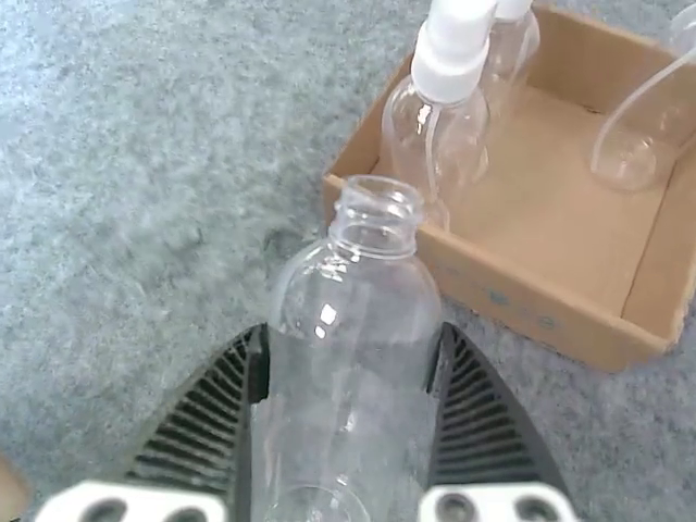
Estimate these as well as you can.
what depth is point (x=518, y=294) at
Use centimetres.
Approximately 20.4cm.
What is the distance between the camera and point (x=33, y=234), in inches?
Maybe 10.5in.
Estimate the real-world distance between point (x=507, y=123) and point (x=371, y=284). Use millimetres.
approx 209mm
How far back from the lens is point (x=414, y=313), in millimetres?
Around 129mm.
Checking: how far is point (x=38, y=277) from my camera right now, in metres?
0.256m from the camera.
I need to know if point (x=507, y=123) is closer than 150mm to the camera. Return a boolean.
false
